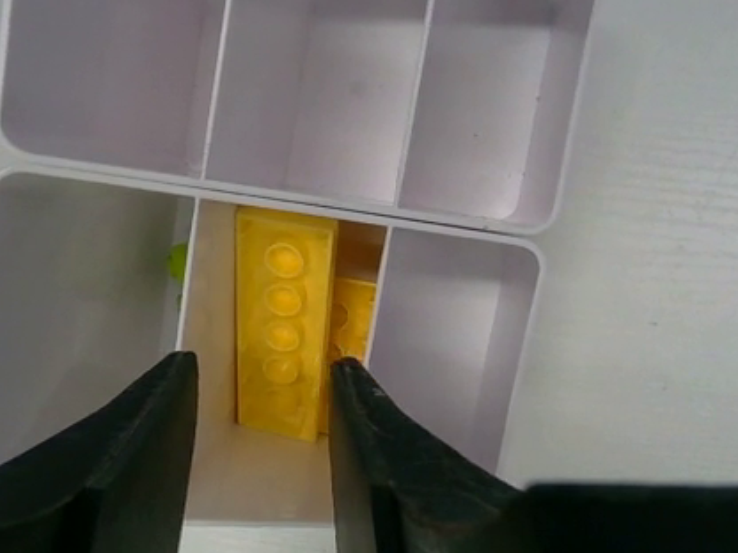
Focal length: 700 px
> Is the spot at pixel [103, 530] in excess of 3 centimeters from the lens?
yes
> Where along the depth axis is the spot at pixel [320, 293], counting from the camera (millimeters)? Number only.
232
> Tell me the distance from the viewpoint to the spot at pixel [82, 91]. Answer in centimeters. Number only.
19.1
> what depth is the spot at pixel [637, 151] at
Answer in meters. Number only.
0.281
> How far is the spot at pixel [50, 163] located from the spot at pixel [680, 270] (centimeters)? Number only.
23.4
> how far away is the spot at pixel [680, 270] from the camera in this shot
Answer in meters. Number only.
0.284
